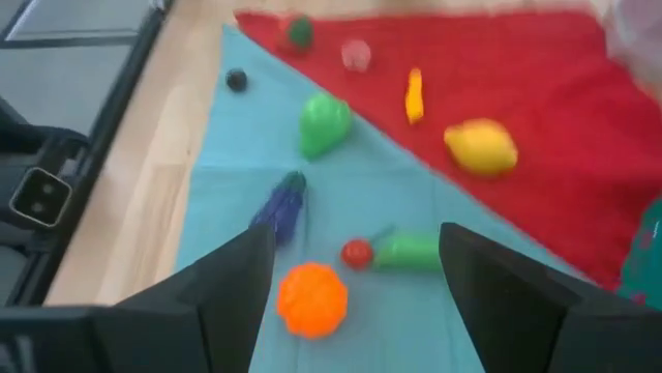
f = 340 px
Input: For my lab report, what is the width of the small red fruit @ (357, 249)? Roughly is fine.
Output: 1 inch
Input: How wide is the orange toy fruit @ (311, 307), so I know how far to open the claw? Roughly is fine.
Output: 2 inches
